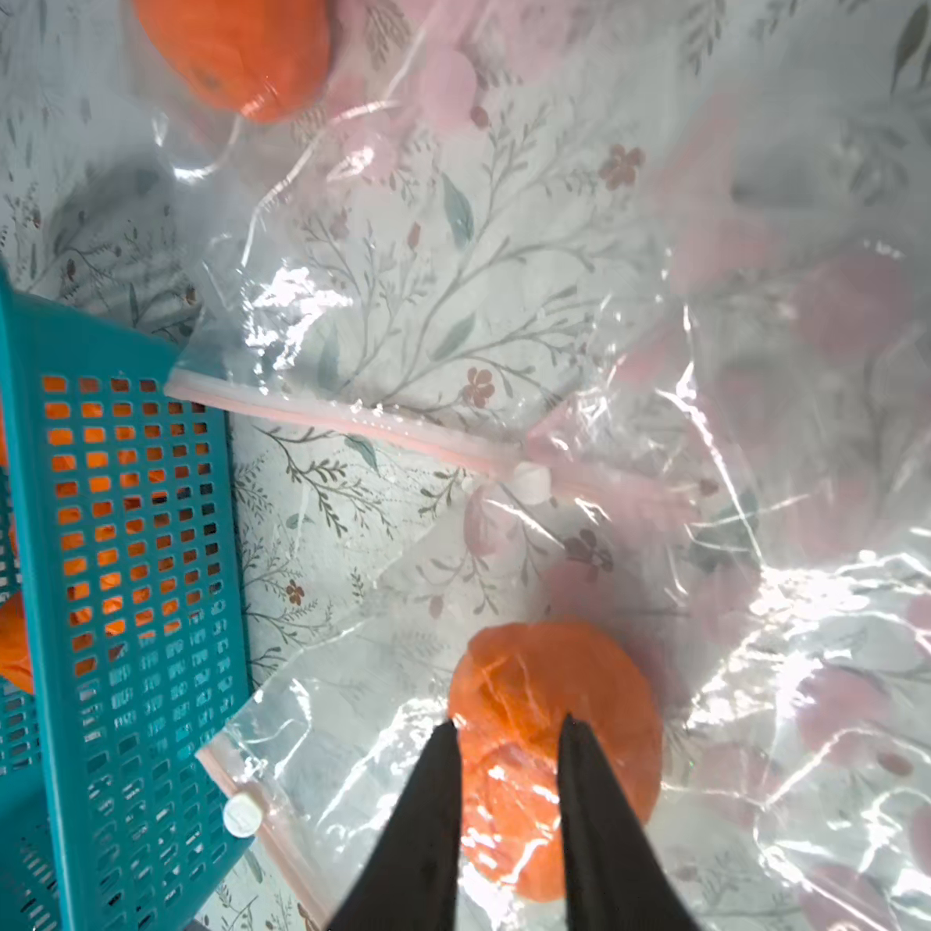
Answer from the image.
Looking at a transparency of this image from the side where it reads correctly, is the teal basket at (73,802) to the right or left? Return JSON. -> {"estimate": "left"}
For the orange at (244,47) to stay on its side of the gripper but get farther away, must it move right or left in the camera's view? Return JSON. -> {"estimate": "left"}
